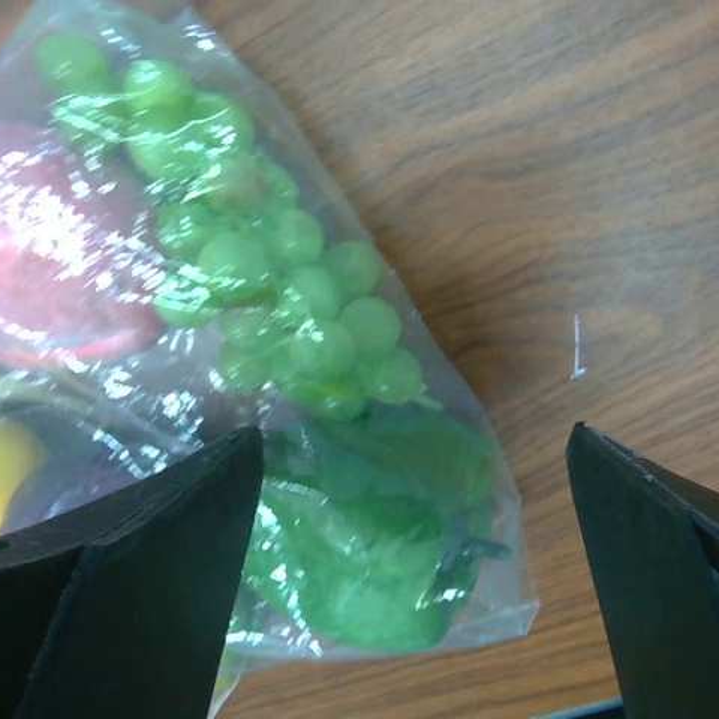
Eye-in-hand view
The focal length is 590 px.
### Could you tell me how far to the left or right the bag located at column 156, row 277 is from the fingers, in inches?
left by 2.7

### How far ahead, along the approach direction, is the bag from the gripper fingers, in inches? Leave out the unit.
1.4

